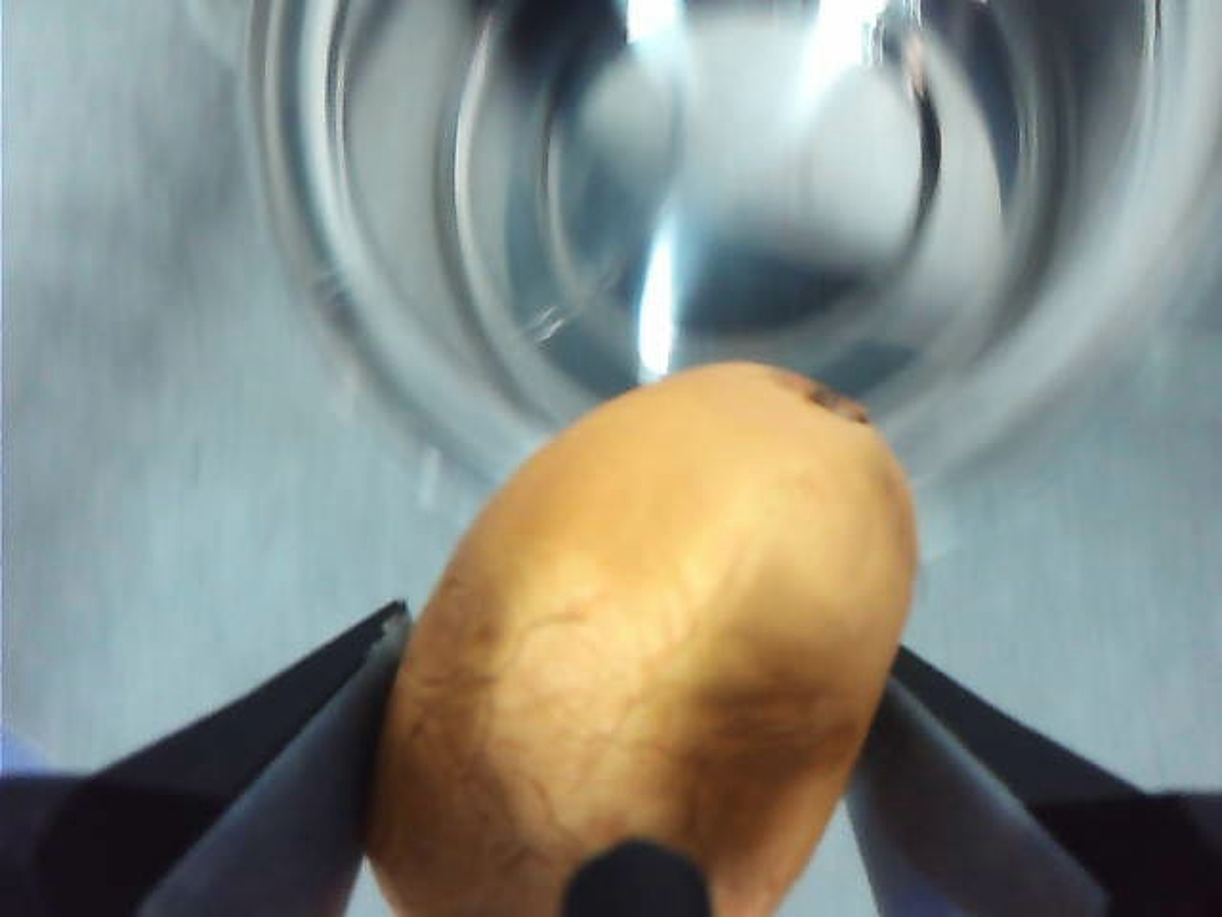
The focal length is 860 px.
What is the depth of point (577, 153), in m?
0.307
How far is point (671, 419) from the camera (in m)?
0.094
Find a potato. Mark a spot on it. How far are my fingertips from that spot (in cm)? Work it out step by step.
Where the fingertips would meet: at (625, 621), depth ≈ 13.4 cm
Potato: at (655, 640), depth ≈ 8.1 cm
Forward = object depth - fingertip depth = 8.1 - 13.4 = -5.3 cm
Right of the fingertips ≈ 0.3 cm
Down from the fingertips ≈ -0.8 cm
Distance = sqrt(forward^2 + right^2 + down^2) = sqrt((-5.3)^2 + 0.3^2 + (-0.8)^2) = 5.4 cm
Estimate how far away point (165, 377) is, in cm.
38.0
